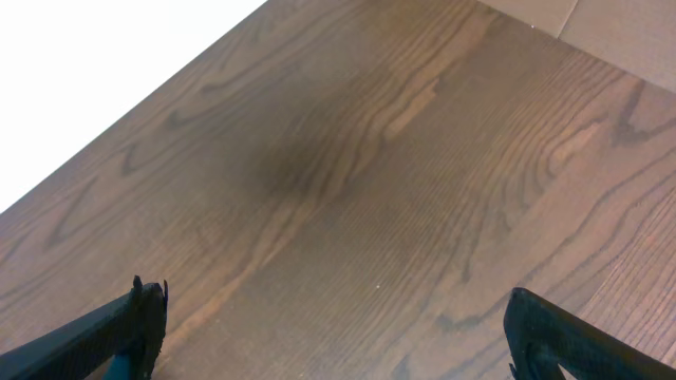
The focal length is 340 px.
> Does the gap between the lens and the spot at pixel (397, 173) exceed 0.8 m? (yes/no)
No
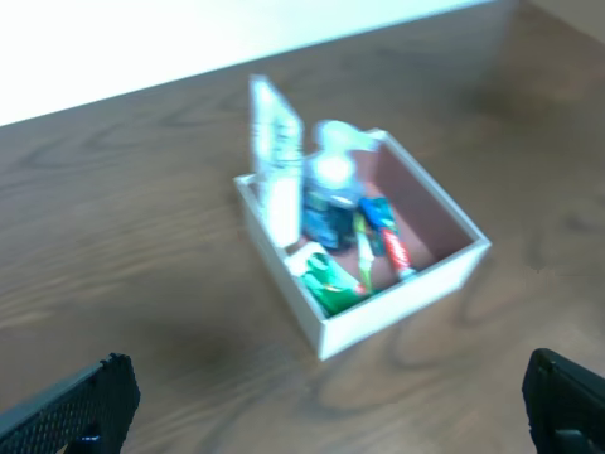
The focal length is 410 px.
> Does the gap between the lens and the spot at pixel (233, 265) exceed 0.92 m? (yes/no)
No
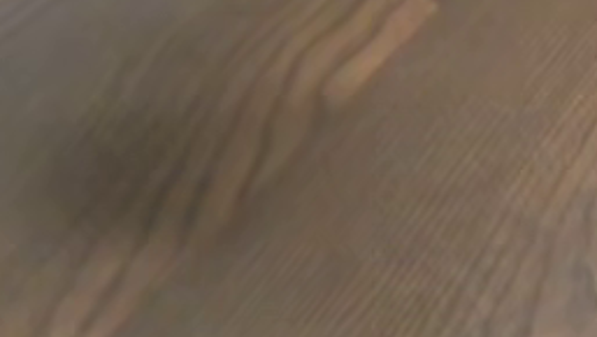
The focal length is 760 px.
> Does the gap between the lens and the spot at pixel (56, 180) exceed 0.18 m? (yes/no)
Yes
